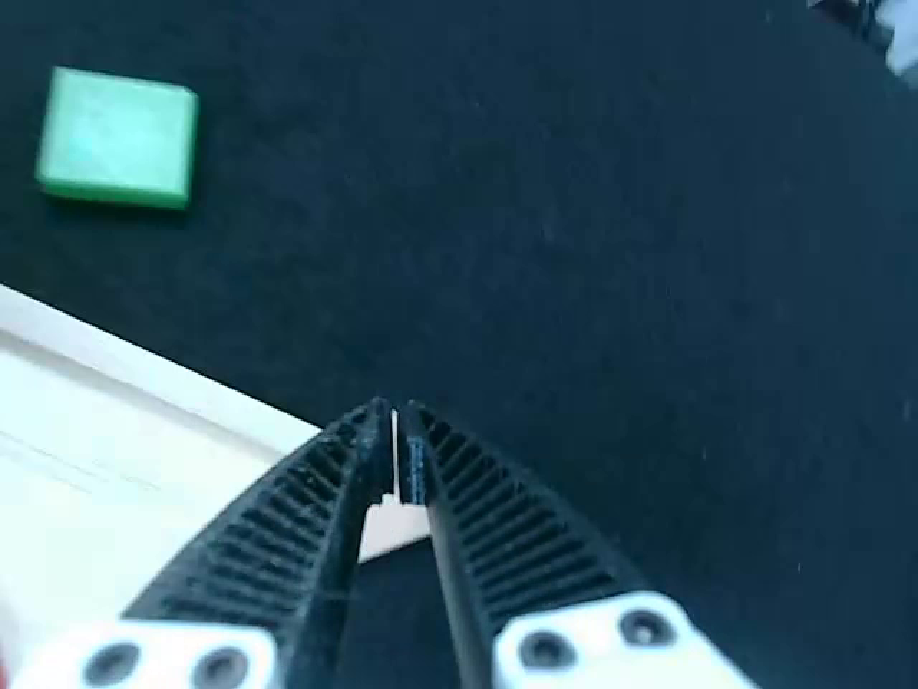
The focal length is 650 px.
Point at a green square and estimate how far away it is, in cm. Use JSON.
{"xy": [116, 137], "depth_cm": 18.0}
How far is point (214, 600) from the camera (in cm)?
8.3
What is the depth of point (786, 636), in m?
0.211
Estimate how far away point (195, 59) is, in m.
0.205
